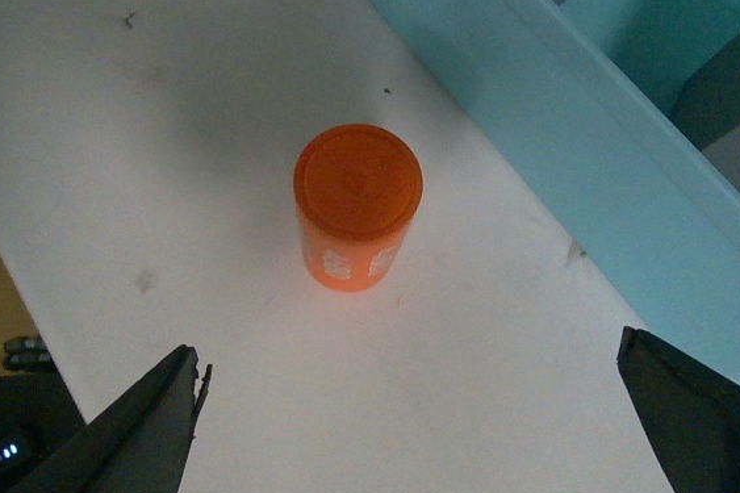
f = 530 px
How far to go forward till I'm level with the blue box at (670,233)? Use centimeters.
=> It's 9.1 cm.
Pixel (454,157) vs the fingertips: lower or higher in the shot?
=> In the shot, pixel (454,157) appears higher than the fingertips.
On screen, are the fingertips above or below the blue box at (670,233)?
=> In the camera image, the fingertips are below the blue box at (670,233).
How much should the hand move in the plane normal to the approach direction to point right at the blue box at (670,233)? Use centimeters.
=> It's 11.2 cm to the right and 2.7 cm down.
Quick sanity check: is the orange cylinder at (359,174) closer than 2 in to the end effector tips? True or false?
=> false
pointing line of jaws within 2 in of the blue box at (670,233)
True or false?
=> false
